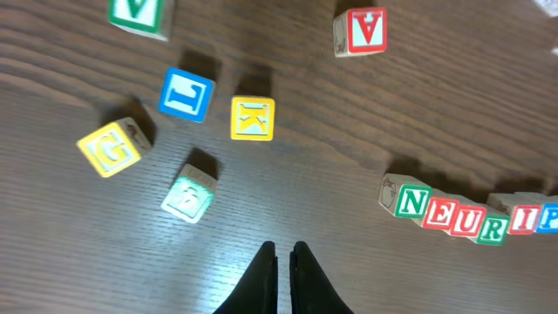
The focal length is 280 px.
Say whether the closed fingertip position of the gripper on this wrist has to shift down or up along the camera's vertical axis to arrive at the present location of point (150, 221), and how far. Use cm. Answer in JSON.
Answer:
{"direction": "down", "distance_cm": 2.1}

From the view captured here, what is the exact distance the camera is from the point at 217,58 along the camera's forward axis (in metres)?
0.216

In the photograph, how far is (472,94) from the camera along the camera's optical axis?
257 millimetres

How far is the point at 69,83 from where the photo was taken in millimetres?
204

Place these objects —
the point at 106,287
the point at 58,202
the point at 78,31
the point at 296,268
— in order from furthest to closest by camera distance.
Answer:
the point at 106,287
the point at 58,202
the point at 78,31
the point at 296,268

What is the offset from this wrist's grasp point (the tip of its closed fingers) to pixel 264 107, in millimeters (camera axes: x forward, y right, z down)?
(105, -11, -69)

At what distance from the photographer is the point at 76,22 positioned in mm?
196

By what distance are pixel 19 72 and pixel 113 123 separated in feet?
0.270

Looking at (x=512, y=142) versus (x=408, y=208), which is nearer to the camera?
(x=408, y=208)

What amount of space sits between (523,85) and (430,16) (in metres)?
0.119

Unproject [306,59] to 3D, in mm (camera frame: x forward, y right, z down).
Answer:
(226, 20, -78)

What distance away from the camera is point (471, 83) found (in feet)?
0.833

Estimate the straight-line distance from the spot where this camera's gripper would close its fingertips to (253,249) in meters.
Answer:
0.175

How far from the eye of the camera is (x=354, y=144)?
251 millimetres

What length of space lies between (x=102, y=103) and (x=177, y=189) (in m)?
0.087

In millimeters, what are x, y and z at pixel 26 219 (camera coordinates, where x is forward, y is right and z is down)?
(223, -202, 49)

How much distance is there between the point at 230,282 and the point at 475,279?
270mm

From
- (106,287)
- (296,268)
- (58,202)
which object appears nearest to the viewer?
(296,268)

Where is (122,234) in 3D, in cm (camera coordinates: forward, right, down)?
(23.8, -13.4, 6.5)

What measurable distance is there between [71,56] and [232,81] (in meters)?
0.114

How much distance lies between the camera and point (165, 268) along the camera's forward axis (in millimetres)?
252

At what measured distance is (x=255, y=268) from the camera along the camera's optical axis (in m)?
0.073

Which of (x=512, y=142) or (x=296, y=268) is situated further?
(x=512, y=142)

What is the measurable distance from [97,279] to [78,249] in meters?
0.032

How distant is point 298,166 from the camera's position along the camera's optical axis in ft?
0.812

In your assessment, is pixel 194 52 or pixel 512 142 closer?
pixel 194 52

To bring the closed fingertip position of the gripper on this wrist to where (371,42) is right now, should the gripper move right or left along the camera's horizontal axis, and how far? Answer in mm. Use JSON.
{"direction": "right", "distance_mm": 66}
